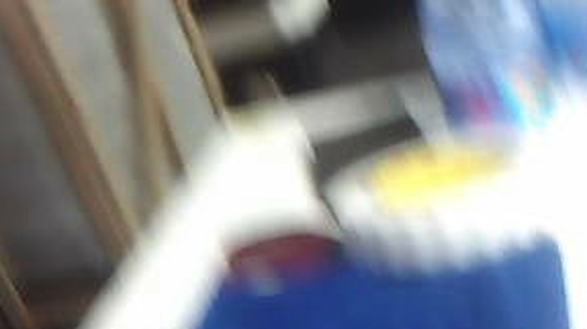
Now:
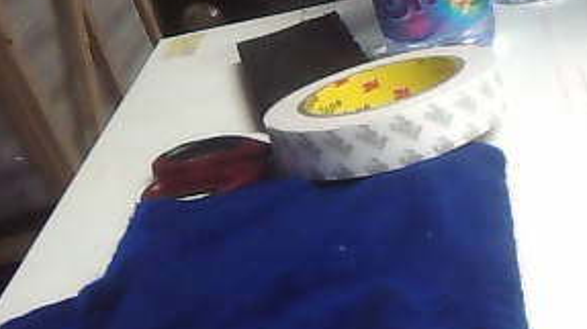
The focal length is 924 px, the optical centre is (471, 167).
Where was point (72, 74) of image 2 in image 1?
[137, 142]
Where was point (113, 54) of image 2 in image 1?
[176, 120]
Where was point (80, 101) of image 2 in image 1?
[142, 166]
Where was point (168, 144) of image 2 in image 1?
[240, 227]
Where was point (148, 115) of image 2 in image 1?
[221, 198]
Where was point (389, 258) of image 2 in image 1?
out of view
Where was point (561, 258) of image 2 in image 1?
out of view
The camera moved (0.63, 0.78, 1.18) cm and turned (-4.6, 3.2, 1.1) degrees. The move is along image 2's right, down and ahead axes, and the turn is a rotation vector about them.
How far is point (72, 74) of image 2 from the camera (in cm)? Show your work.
Match in image 1: (137, 142)
Lens distortion: small
Corrected for the turn = (137, 142) rotated by (4.6, -3.2, -1.1) degrees = (74, 73)
Parallax in x = 74 - 72 = 2 px, too small to triangulate
Estimated depth ≈ 204.6 cm
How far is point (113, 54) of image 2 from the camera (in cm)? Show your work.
Match in image 1: (176, 120)
Lens distortion: small
Corrected for the turn = (176, 120) rotated by (4.6, -3.2, -1.1) degrees = (114, 50)
Parallax in y = 50 - 54 = -4 px, too small to triangulate
Estimated depth ≈ 224.0 cm
